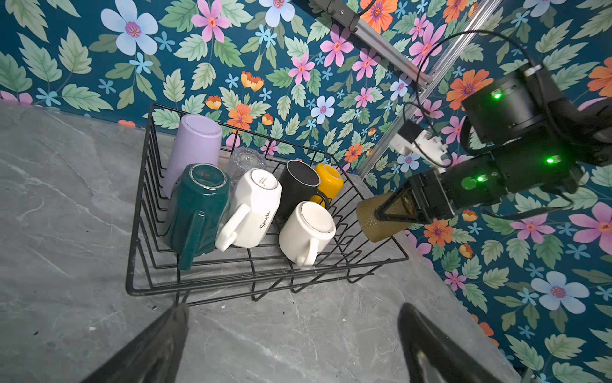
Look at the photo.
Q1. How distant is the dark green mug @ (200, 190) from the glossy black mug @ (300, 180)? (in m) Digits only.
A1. 0.198

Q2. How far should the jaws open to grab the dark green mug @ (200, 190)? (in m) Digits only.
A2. 0.073

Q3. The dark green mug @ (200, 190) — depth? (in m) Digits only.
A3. 0.263

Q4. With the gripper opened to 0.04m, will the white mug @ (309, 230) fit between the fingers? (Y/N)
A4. N

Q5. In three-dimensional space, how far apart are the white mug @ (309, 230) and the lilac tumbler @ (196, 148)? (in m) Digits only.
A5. 0.212

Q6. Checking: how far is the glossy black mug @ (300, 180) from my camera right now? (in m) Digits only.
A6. 0.413

